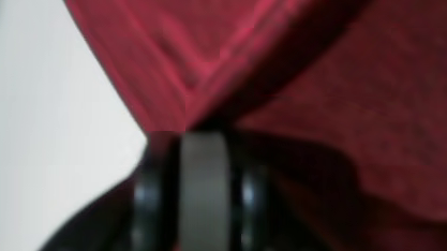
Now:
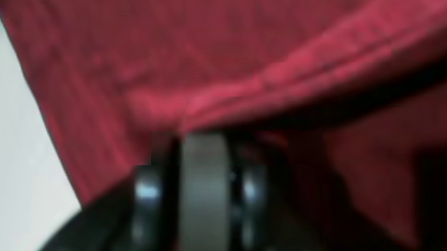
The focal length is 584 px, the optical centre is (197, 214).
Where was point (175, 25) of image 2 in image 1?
out of view
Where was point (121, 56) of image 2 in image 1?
out of view
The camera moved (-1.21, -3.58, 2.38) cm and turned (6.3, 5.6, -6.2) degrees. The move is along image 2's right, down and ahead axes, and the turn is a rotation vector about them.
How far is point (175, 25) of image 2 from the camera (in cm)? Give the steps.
In image 1: out of view, so can't triangulate
Depth by eye ~ 19.9 cm
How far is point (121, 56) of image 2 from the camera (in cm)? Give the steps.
In image 1: out of view, so can't triangulate
Depth by eye ~ 22.2 cm
